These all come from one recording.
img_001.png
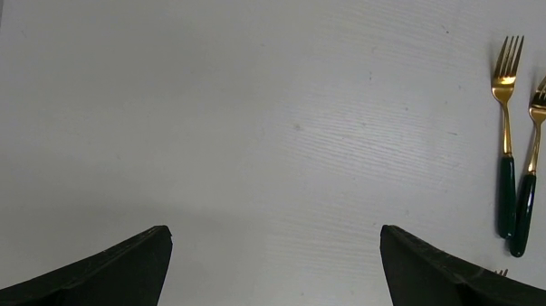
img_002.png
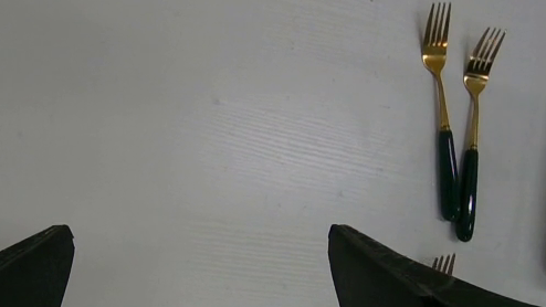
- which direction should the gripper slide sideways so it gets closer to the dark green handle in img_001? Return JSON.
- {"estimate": "right"}
